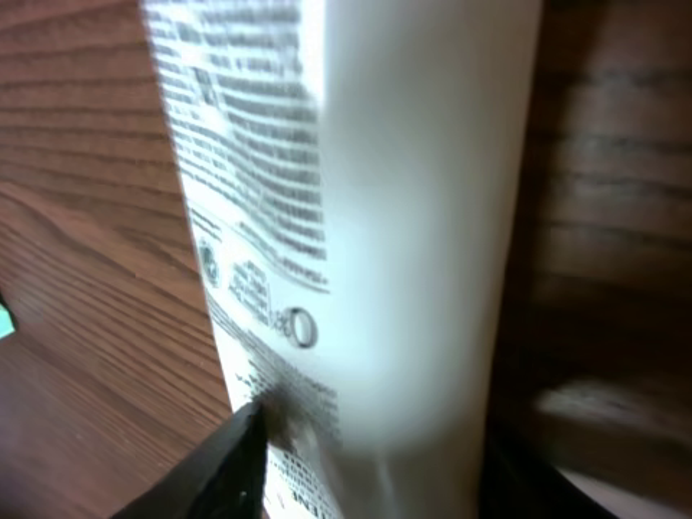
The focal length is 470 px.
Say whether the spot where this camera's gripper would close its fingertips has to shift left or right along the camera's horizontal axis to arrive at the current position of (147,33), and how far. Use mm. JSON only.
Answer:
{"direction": "left", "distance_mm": 49}

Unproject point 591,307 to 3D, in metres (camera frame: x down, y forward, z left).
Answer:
(0.008, 0.076, -0.041)

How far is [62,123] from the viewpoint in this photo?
14.1cm

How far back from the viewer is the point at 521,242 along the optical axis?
7.8 centimetres

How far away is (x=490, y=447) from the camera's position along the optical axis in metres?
0.075

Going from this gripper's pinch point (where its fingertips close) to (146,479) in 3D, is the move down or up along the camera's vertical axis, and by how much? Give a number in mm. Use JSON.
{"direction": "down", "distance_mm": 56}

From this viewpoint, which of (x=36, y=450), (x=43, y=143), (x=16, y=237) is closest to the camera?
(x=43, y=143)

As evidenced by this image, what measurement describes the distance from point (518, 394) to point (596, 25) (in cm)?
6.3

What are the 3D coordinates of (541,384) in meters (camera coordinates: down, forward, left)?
(0.023, 0.085, -0.036)

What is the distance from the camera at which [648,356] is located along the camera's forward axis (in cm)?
7.3

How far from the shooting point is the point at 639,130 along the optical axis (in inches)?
2.53

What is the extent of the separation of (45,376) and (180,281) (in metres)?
0.129

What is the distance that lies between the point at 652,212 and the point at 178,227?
10.9cm

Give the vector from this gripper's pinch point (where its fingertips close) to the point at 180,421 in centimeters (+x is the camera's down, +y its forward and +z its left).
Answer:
(2.1, 6.7, 5.9)

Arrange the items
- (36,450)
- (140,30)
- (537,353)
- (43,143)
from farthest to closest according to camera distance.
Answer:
(36,450) → (43,143) → (140,30) → (537,353)

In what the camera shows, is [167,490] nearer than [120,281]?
Yes

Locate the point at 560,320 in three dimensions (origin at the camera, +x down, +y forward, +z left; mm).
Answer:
(11, 79, -37)

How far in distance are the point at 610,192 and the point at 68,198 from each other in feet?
0.508

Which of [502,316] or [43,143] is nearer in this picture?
[502,316]

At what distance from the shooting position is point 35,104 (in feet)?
0.479

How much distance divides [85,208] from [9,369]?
0.469 ft

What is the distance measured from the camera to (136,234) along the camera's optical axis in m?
0.139

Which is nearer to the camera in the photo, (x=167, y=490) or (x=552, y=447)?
(x=167, y=490)

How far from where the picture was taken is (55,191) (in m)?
0.156

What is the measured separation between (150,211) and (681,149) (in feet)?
0.401

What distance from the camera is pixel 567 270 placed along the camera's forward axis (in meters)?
0.076

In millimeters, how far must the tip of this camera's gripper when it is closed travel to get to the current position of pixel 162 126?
87
